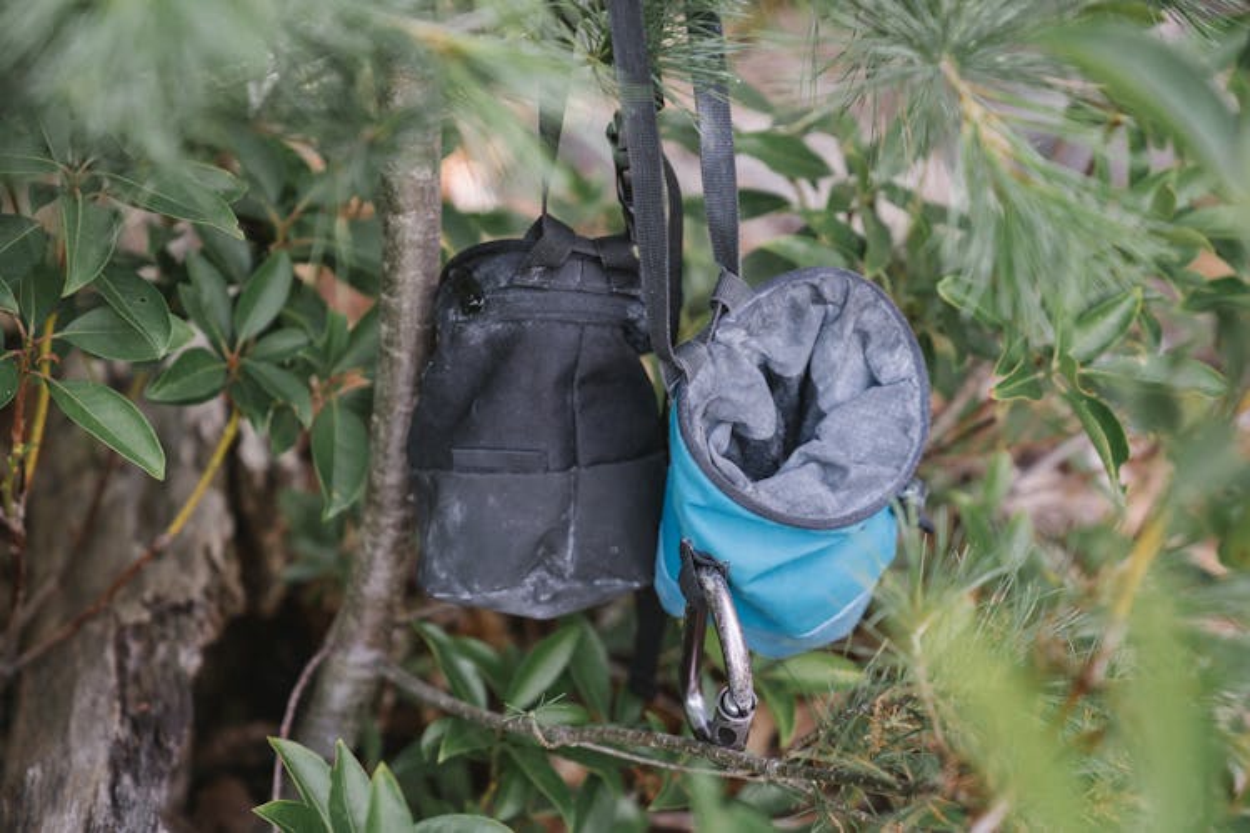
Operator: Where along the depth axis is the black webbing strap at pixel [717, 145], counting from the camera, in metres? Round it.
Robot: 0.60 m.
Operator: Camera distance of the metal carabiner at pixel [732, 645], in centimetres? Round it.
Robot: 55 cm.
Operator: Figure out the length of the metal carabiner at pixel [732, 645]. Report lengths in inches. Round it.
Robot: 4 in.
